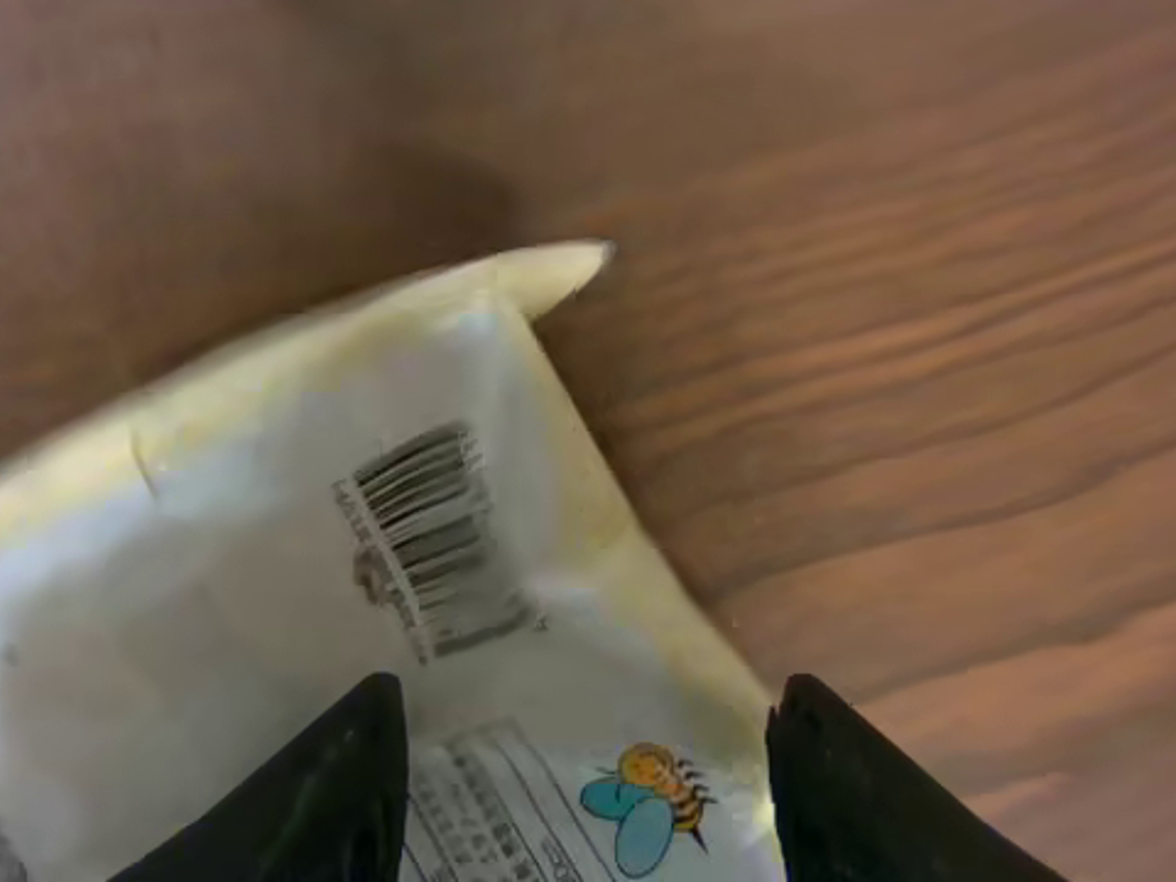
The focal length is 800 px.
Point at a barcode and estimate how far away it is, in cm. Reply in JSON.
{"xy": [420, 493], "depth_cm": 12.6}
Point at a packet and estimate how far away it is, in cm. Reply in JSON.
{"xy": [334, 513], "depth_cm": 12.6}
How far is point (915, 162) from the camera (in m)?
0.162
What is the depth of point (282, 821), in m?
0.064
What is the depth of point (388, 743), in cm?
9.0
